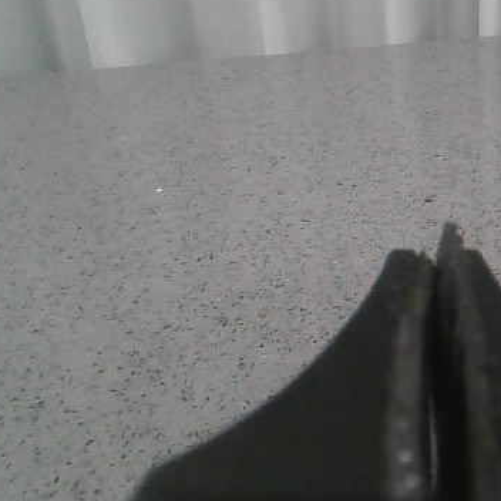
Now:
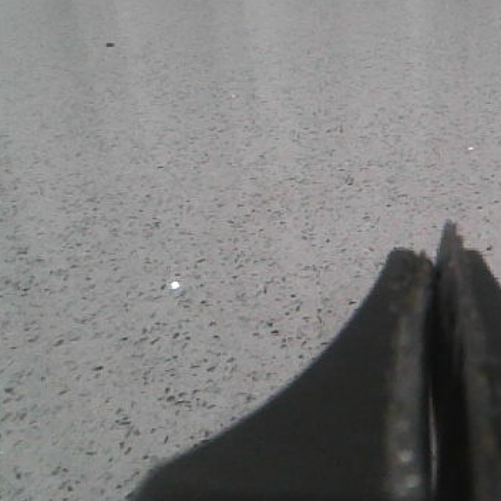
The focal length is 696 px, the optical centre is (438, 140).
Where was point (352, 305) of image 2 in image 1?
hidden
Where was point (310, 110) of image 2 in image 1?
[180, 234]
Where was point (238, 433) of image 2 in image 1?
on the gripper
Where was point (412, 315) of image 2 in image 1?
on the gripper
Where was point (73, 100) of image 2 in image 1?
out of view
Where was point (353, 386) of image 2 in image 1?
on the gripper
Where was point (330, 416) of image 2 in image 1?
on the gripper
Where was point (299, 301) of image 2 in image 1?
hidden
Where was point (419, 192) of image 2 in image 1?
[289, 326]
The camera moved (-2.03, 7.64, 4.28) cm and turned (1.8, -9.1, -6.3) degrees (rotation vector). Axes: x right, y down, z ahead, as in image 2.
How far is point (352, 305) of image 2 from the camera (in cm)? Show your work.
Same point in image 1: hidden, so can't triangulate
Estimated depth ≈ 24.6 cm
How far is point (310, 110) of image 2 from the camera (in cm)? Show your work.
Same point in image 1: (180, 234)
Lens distortion: small
Corrected for the turn = (180, 234) rotated by (-1.8, 9.1, 6.3) degrees = (289, 230)
Parallax in y = 230 - 110 = 120 px
Pixels from centre = 230 - 140 = 90 px
Depth = (focal length · move down - pixels from centre · move ahead) / parallax = (696 · 7.64 - 90 · 4.28) / 120 = (5317.44 - 385.2) / 120 = 4932.24 / 120 = 41.1 cm
